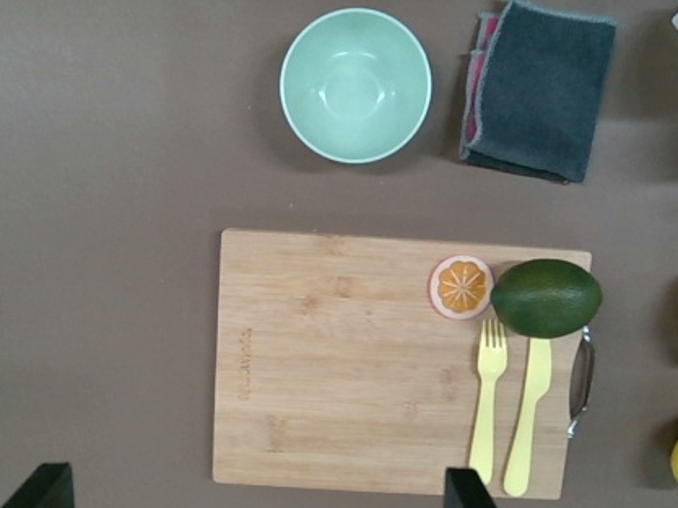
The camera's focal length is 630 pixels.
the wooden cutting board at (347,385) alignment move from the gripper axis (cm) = right 5.2, down 10.7
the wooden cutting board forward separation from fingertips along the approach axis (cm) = 40.0
